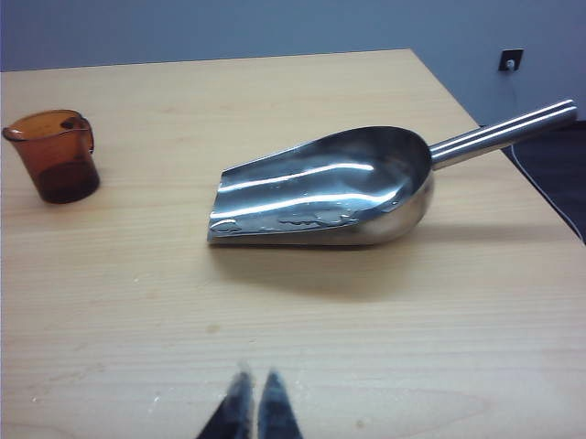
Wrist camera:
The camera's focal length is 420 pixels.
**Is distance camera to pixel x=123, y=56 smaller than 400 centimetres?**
yes

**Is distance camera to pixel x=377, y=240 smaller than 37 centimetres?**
yes

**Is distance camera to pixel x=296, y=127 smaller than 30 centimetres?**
no

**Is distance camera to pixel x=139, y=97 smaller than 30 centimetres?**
no

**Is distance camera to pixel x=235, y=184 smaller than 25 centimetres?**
no

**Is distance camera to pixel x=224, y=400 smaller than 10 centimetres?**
no

